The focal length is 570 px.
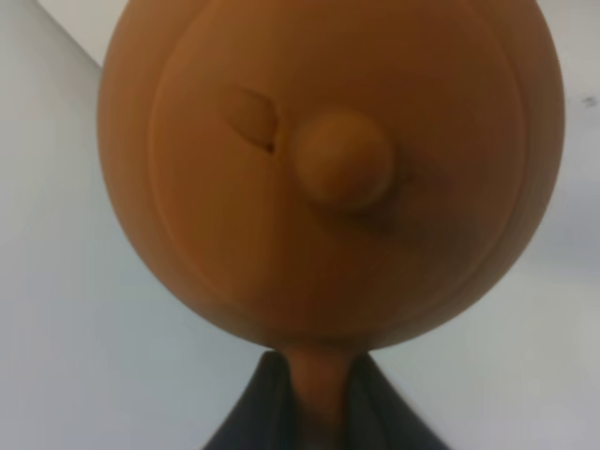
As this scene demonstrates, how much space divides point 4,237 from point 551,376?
32.0 centimetres

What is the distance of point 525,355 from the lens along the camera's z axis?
0.965ft

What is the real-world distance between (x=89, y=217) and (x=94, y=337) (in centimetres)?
7.7

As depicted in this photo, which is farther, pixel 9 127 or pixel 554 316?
pixel 9 127

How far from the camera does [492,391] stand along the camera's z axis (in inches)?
12.73

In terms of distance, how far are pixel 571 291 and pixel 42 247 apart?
298mm

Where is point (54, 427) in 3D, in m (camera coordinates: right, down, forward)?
(-0.163, 0.129, 0.374)

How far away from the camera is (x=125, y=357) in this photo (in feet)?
1.228

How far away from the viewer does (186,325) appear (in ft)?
1.247

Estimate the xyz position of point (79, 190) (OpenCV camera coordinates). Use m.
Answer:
(-0.141, -0.024, 0.358)

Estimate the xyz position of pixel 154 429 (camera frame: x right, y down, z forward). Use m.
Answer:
(-0.101, 0.135, 0.385)

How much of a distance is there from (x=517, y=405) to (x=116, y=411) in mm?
251

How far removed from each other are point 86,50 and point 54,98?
39 mm

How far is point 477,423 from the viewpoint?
0.348 meters

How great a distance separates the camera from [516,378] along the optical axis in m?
0.307

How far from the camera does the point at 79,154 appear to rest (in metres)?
0.356

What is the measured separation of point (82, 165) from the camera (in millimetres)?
358

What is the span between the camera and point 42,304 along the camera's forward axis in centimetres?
35.4

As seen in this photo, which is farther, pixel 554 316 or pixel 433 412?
pixel 433 412

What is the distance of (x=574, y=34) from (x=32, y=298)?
321 mm

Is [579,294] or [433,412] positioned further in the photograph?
[433,412]
